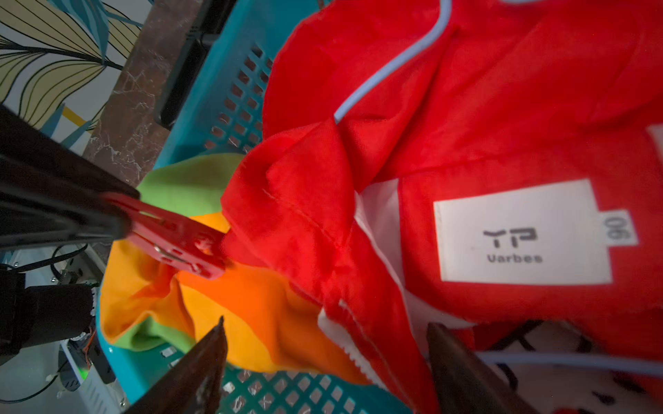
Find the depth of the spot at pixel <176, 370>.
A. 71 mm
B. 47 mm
A. 71 mm
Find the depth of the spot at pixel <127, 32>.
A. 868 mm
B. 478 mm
B. 478 mm
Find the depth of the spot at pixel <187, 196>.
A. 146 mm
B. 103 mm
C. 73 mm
A. 146 mm
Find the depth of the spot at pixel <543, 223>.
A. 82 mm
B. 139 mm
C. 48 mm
A. 82 mm
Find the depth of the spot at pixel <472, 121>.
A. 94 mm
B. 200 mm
A. 94 mm
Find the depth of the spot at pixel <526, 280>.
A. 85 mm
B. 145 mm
A. 85 mm
